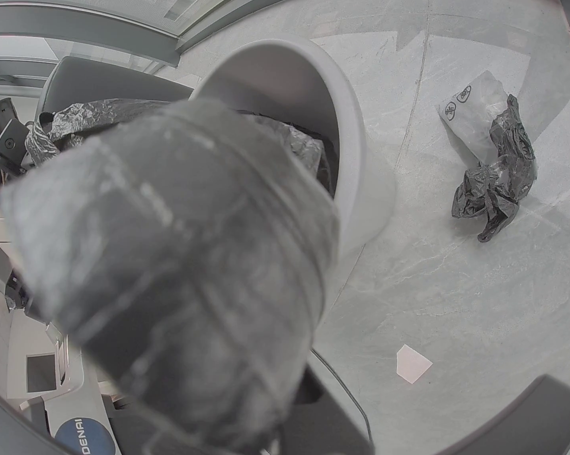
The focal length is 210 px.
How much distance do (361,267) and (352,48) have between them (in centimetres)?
38.9

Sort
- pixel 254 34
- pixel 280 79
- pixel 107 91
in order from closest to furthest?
pixel 280 79 < pixel 107 91 < pixel 254 34

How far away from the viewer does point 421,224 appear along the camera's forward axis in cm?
26.7

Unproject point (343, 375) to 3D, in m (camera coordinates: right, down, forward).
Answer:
(0.118, 0.282, 0.347)

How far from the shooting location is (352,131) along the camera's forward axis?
8.7 cm

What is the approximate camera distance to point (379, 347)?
30.7 cm

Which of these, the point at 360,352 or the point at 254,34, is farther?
the point at 254,34

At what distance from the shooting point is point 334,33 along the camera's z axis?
31.4 cm

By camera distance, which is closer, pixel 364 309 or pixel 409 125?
pixel 409 125

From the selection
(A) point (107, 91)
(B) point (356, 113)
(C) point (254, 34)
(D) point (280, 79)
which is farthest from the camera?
(C) point (254, 34)

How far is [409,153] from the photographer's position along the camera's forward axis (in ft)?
0.881

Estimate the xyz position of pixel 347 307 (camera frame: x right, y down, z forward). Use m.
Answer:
(0.109, 0.137, 0.345)

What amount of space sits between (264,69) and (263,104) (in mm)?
62

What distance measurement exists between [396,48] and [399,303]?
1.324ft

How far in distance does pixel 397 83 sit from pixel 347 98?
0.283m

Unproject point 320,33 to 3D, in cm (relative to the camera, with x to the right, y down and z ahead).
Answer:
(9.0, -40.4, 33.2)

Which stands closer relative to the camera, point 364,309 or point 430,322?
point 430,322

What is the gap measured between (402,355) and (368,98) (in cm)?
41.3

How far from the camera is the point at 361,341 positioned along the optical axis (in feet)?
1.074

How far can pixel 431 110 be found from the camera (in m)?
0.240

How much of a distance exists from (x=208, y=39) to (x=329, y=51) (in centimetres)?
66.8

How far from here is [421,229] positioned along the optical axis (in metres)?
0.267

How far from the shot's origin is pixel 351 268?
13.28 inches
